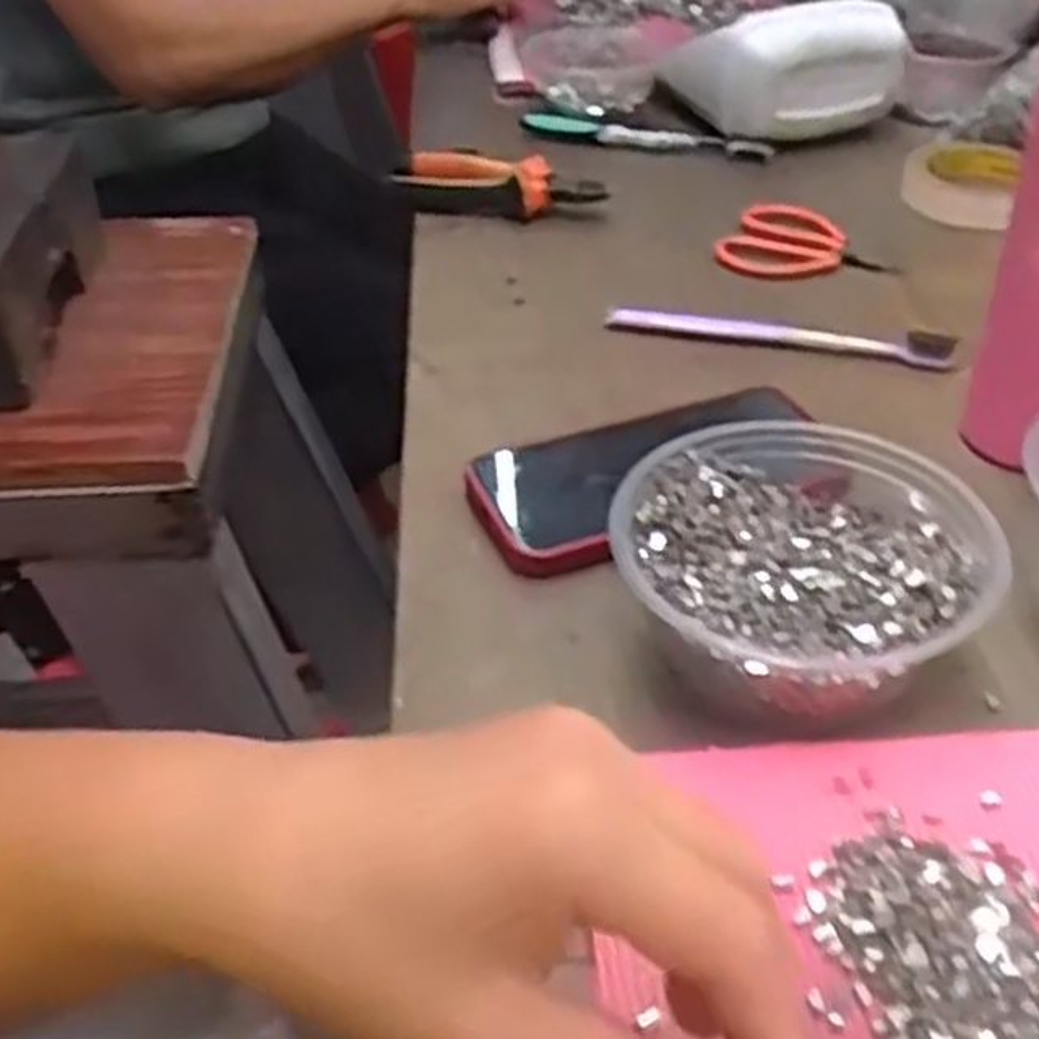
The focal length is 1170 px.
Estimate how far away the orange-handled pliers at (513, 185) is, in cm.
77.0
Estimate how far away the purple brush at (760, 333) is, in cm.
63.8
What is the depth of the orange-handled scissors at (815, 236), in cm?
73.0
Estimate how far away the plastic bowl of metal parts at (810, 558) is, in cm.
44.2
